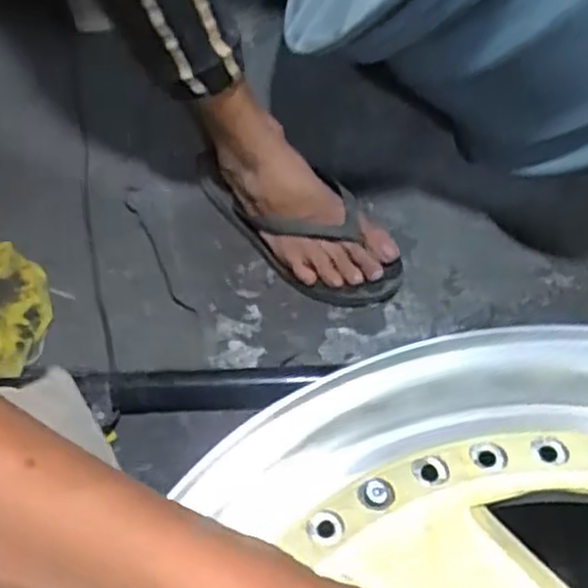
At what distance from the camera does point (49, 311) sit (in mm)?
773

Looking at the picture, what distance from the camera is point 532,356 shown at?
0.383 m

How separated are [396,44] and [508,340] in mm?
326

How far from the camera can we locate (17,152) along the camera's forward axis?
0.914 meters

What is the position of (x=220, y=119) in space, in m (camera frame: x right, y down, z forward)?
(-0.076, -0.173, 0.735)

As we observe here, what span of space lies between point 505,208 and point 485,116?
11.1 centimetres

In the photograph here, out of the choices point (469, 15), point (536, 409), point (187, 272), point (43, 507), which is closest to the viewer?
point (43, 507)

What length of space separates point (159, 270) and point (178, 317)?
0.196 feet

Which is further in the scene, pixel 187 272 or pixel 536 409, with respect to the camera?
pixel 187 272

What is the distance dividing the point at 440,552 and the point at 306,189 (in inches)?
20.15

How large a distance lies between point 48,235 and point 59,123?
0.523ft

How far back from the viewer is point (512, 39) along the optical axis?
588 millimetres

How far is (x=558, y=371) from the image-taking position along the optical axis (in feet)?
1.264

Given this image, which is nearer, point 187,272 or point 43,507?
point 43,507

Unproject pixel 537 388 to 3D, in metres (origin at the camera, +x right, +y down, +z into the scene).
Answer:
(0.118, 0.046, 0.391)

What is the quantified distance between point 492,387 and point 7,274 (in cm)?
56.8

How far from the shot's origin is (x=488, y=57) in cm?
60.9

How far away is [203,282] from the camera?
2.636 feet

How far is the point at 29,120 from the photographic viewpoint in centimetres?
92.1

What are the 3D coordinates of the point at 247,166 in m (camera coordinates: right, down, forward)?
(-0.053, -0.137, 0.801)

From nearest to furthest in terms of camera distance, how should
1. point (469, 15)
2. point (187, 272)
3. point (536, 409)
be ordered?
point (536, 409)
point (469, 15)
point (187, 272)

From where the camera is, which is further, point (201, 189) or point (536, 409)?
point (201, 189)

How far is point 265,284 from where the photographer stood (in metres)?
0.803
